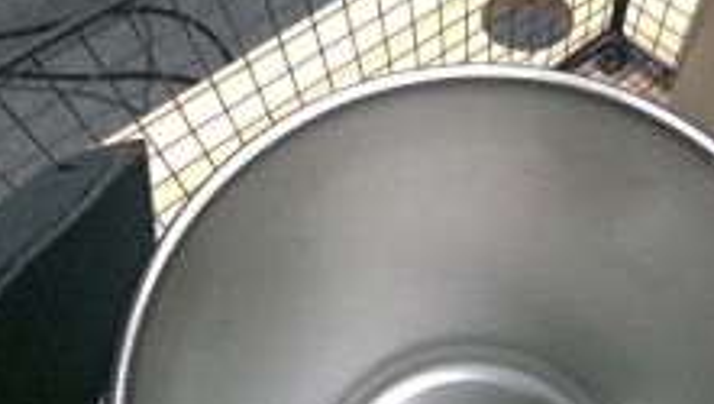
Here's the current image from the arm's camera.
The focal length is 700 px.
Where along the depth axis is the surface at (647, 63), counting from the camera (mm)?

approximately 339 millimetres

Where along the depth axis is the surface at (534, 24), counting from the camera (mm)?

approximately 369 millimetres

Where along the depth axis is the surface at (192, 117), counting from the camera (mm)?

approximately 369 millimetres

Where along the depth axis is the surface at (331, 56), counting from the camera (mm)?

approximately 375 millimetres

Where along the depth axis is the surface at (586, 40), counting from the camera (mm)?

approximately 354 millimetres

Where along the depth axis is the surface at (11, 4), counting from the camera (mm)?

approximately 1436 millimetres

